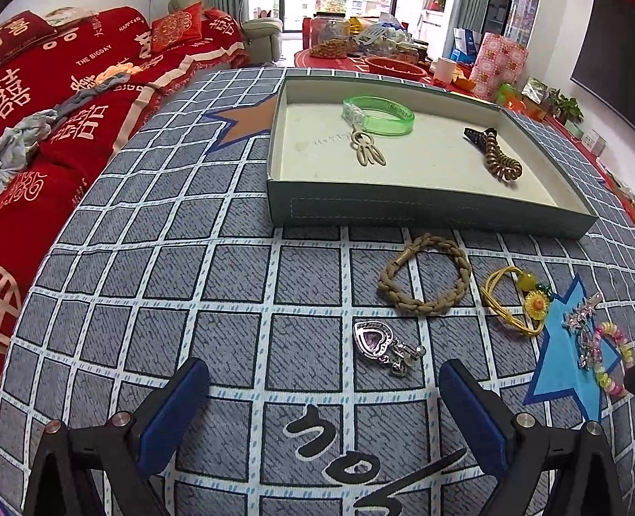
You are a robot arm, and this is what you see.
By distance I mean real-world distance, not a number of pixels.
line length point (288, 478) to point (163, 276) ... 125 millimeters
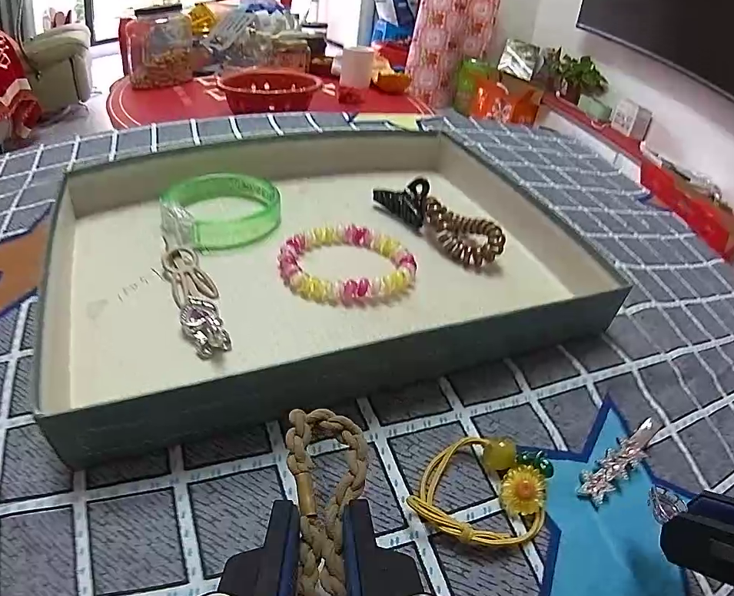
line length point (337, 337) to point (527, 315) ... 87 millimeters
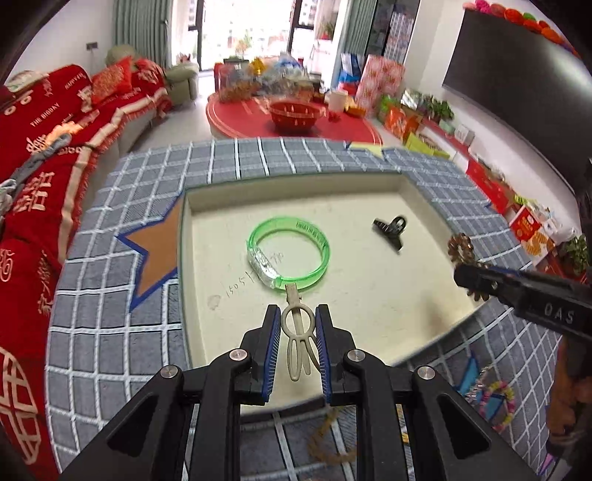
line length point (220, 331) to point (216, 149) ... 292 millimeters
